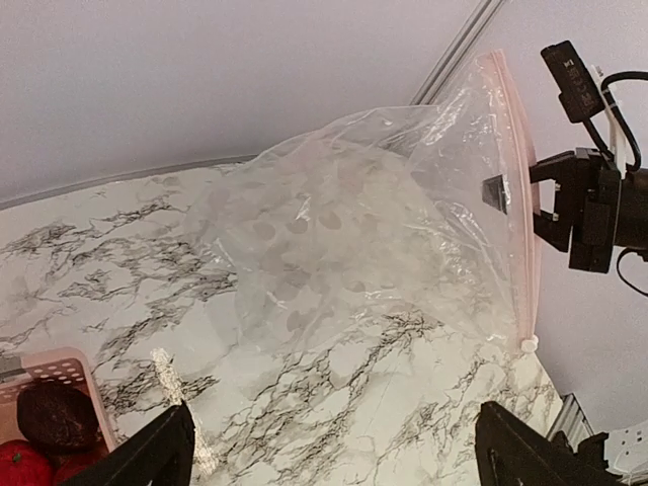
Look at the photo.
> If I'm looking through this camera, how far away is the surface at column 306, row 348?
41.8 cm
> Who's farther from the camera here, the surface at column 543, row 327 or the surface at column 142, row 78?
the surface at column 543, row 327
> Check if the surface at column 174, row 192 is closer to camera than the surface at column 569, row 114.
no
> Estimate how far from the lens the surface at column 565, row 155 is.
18.6 cm
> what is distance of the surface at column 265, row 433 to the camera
33.7 cm
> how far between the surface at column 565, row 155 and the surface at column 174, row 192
48.0 cm
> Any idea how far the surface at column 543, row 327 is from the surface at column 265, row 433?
59.8 cm
